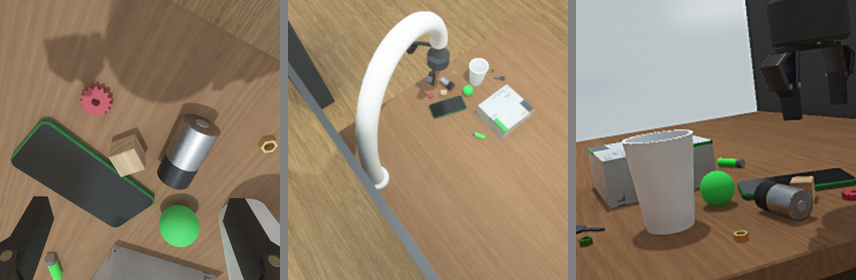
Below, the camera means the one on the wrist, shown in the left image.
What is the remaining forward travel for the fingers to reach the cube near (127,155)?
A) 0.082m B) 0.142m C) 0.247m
A

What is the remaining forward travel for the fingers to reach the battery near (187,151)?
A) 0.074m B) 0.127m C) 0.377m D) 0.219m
A

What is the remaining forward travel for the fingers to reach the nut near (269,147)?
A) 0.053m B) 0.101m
B

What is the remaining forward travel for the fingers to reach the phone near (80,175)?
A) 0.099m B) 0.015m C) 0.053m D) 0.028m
A

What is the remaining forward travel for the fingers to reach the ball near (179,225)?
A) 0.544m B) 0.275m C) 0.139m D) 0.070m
D

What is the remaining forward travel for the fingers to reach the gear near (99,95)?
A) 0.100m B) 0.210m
A

